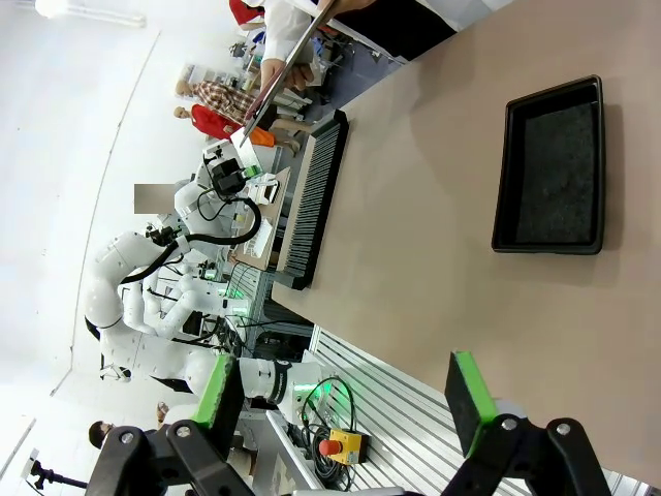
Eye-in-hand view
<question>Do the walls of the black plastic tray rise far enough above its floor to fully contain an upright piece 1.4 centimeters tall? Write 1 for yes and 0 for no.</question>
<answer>1</answer>
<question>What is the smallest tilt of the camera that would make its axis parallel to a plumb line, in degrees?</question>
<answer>67</answer>
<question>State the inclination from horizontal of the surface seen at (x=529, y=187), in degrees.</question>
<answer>1</answer>
